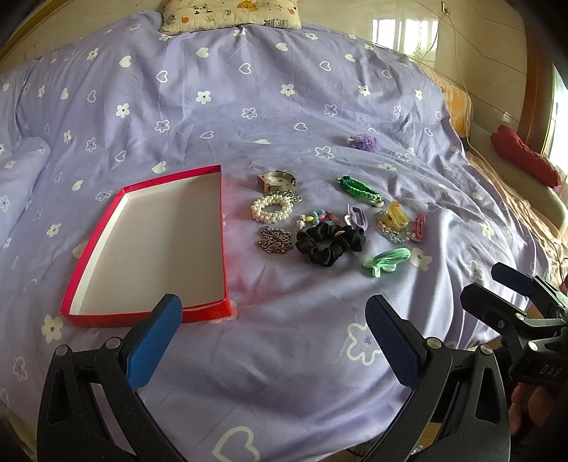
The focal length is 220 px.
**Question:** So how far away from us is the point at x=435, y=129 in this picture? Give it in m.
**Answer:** 0.576 m

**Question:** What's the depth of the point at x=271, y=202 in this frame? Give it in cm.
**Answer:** 32.4 cm

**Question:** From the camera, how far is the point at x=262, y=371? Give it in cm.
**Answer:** 13.4 cm

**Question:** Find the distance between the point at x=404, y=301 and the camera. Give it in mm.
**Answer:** 186 mm

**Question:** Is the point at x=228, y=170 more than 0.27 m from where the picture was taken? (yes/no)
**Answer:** yes

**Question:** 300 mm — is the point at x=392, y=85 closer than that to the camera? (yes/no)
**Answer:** no

